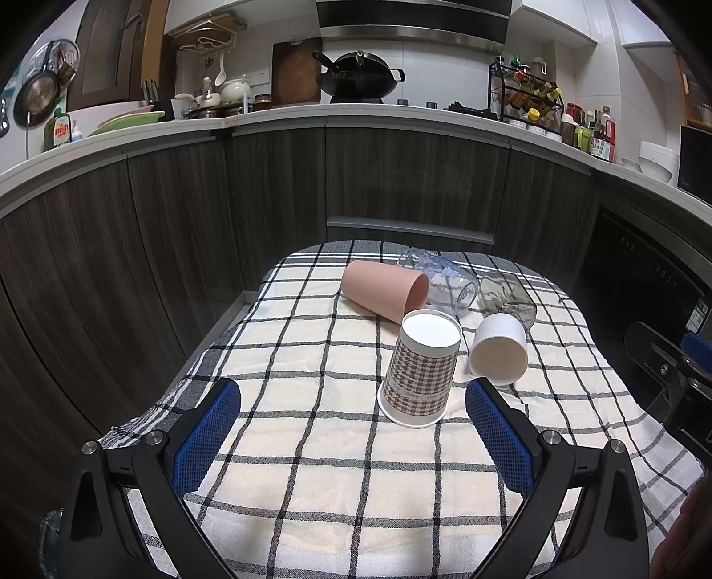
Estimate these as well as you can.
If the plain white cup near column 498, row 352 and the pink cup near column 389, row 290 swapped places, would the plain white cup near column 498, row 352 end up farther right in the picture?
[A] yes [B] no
[B]
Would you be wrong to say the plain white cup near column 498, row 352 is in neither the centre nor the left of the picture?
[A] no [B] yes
[A]
